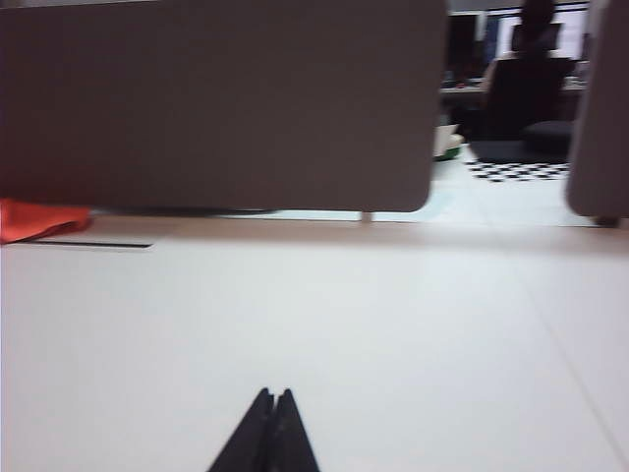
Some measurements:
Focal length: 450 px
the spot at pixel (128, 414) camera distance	0.35 meters
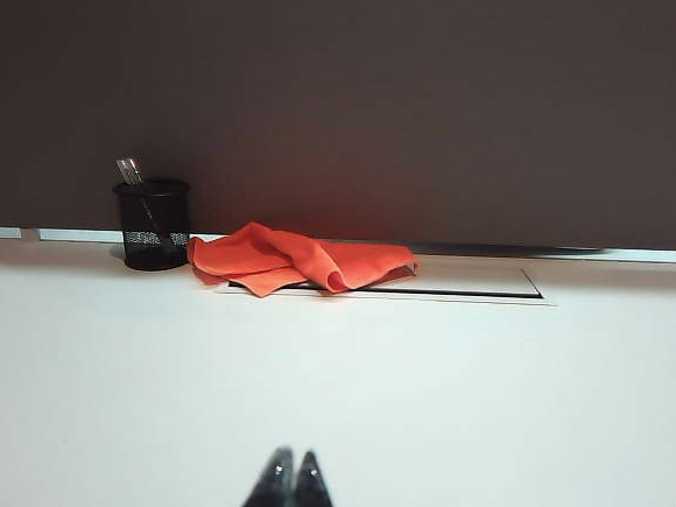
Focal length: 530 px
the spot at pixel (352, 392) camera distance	0.43 meters
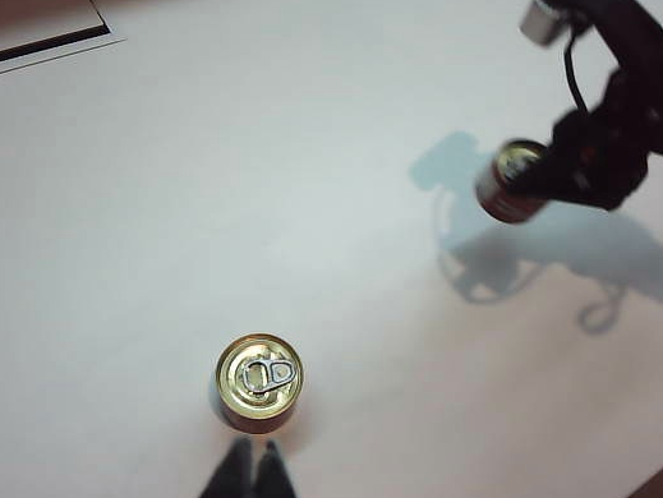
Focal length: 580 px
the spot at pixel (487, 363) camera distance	0.42 meters
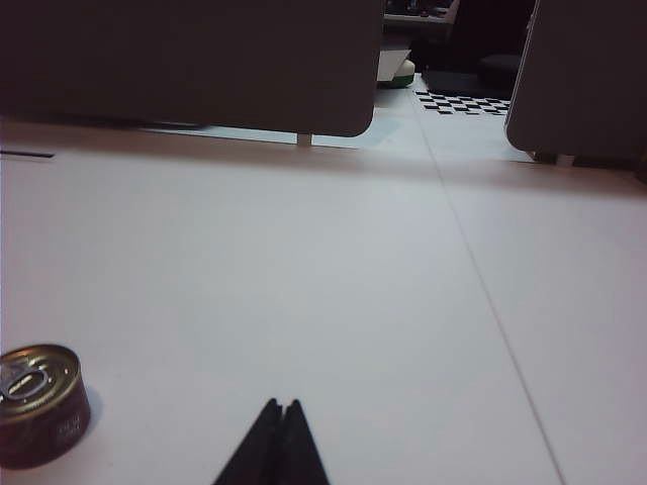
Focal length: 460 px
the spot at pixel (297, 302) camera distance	0.37 meters
